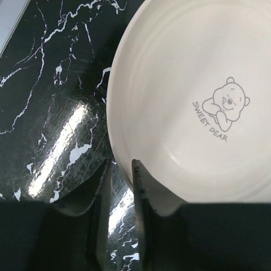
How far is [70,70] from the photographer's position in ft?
0.70

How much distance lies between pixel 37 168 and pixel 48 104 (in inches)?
2.73

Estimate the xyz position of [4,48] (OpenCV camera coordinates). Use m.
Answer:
(-0.127, -0.084, 0.207)

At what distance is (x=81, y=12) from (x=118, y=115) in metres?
0.12

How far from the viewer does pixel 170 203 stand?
0.08 metres

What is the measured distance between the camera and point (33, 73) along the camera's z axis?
21.1cm

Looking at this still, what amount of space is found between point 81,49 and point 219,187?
178 millimetres

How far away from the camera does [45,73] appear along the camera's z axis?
0.695ft

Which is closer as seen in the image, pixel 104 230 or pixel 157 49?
pixel 104 230

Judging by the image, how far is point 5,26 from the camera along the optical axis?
0.20 meters

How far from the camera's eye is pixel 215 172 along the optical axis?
18.8 cm

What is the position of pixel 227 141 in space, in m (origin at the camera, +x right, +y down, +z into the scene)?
(0.078, 0.005, 0.189)

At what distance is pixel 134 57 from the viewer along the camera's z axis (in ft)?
0.52

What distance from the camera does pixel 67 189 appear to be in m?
0.23

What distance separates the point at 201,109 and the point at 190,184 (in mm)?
62

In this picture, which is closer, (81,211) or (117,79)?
(81,211)

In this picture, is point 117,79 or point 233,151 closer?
point 117,79

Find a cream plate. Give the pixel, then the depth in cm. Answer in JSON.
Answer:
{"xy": [210, 96], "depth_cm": 18.4}
